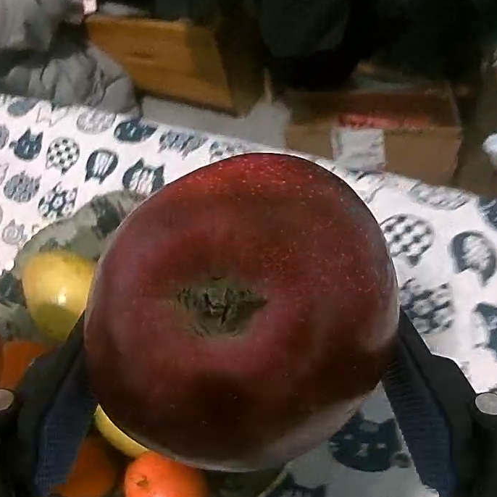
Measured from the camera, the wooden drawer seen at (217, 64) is 31 inches away.
